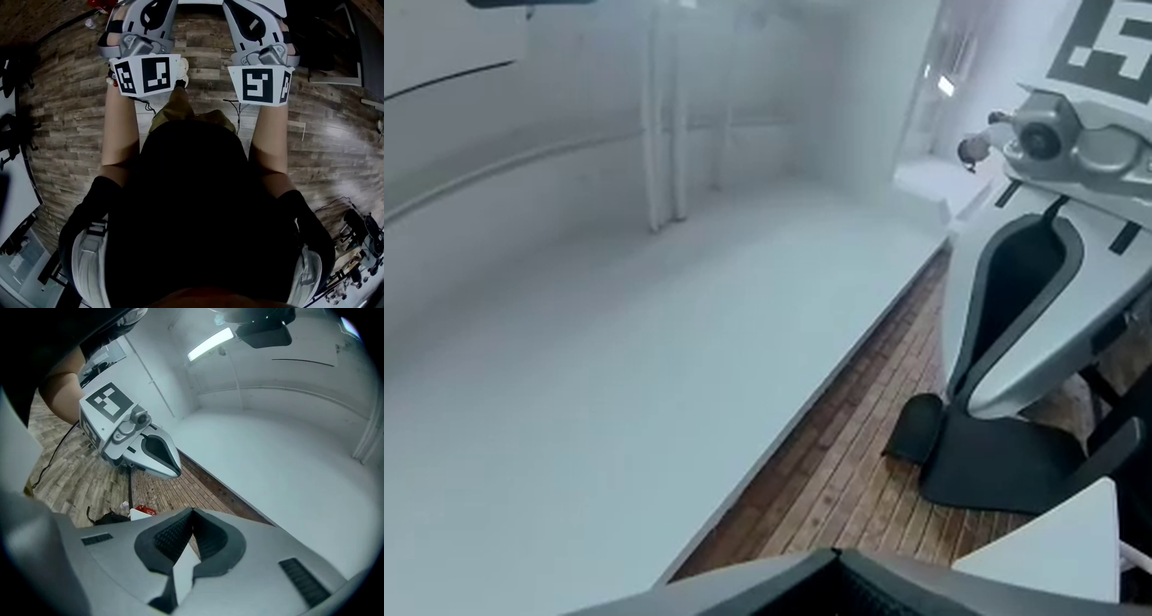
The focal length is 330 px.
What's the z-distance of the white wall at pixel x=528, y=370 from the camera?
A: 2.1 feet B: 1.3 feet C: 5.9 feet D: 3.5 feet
D

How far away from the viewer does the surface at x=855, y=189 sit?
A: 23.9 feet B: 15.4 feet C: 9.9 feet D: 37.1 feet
C

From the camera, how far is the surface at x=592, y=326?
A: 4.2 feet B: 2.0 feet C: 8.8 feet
A

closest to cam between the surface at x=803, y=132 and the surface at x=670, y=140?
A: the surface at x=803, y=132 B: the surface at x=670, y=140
B

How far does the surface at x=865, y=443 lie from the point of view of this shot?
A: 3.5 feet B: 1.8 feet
A

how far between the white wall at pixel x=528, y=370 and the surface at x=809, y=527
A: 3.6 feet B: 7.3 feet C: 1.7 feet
A

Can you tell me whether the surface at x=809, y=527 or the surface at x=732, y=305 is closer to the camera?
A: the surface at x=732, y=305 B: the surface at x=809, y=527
B

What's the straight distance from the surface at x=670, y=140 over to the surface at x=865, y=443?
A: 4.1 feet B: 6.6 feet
B

